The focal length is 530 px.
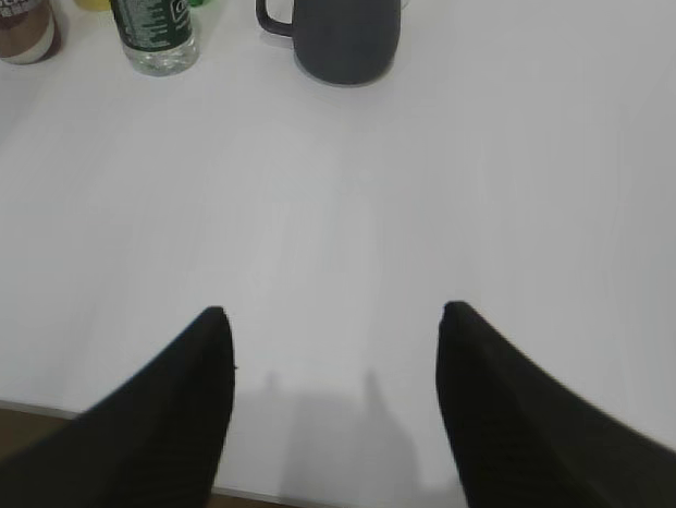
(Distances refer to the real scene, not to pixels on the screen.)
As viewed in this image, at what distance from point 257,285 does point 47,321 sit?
11.7cm

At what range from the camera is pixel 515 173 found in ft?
1.246

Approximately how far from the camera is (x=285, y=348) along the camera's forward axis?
0.300 meters

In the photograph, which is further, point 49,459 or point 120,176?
point 120,176

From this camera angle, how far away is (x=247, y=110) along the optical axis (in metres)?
0.412

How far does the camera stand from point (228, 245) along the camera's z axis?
13.30 inches

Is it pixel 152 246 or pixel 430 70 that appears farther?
pixel 430 70

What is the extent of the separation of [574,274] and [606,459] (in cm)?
29.1

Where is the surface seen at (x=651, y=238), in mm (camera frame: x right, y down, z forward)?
(206, -10, 351)

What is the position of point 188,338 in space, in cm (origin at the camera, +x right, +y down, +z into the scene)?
(-2.8, 1.6, 10.1)

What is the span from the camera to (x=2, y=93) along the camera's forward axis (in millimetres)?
412

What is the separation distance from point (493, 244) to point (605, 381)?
101 millimetres

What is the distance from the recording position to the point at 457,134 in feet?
1.318

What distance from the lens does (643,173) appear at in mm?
383

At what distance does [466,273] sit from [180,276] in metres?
0.175

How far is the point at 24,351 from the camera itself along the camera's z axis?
29.6cm

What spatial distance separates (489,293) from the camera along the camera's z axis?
32.3 cm

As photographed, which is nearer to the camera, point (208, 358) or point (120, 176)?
point (208, 358)

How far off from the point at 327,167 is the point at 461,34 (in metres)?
0.205

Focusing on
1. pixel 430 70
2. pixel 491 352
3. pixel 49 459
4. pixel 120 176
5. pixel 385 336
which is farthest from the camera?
pixel 430 70

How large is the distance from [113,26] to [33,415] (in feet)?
1.104

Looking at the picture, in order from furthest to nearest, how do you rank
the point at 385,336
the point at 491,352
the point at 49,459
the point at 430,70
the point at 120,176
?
the point at 430,70 > the point at 120,176 > the point at 385,336 > the point at 491,352 > the point at 49,459

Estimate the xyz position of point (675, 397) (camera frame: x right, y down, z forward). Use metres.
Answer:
(0.182, 0.077, 0.292)
